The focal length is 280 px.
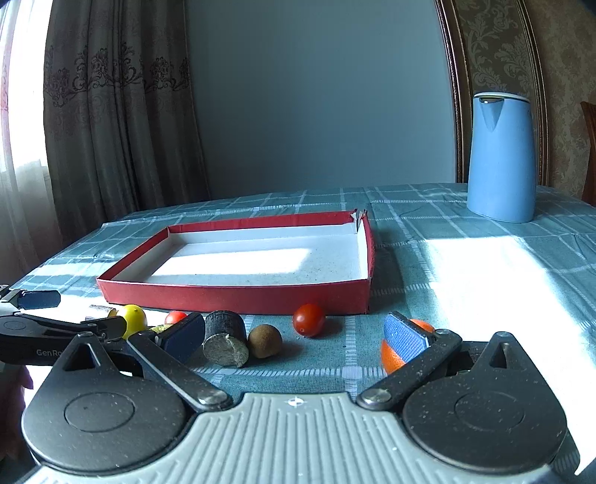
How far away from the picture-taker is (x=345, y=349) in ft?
0.659

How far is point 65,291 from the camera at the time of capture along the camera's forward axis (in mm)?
327

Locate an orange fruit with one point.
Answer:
[391, 358]

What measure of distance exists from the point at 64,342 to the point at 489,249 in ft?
1.478

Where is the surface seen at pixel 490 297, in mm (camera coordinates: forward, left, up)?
(218, -187, -48)

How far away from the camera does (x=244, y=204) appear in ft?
2.129

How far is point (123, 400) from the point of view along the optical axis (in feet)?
0.157

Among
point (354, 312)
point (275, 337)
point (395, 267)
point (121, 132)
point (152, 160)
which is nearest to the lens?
point (275, 337)

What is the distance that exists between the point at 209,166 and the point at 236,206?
910 mm

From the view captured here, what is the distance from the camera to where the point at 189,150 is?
1.340m

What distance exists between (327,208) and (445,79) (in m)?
0.829

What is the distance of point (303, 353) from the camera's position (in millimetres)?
202

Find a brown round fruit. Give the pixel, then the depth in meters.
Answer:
(264, 341), 0.193 meters

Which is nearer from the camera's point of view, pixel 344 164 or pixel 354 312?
pixel 354 312

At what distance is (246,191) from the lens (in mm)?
1388

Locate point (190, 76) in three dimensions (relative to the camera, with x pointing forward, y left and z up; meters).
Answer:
(1.216, 0.568, 0.926)

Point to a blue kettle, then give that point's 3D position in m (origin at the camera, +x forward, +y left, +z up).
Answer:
[499,156], at (0.366, -0.352, 0.158)

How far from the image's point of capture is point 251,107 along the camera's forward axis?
3.907 feet

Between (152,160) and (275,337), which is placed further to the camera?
(152,160)

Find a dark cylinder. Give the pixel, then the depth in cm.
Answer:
[224, 337], 18.6 cm

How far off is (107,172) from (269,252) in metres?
0.883
